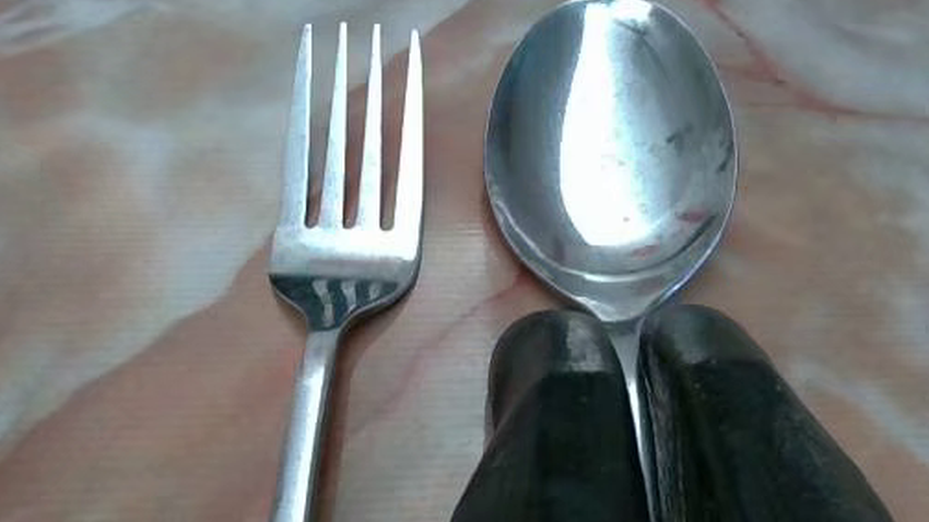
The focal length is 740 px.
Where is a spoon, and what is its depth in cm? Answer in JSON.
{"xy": [609, 144], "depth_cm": 12.4}
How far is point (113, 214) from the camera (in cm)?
12.5
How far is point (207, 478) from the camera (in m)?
0.100
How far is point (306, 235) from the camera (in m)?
0.113
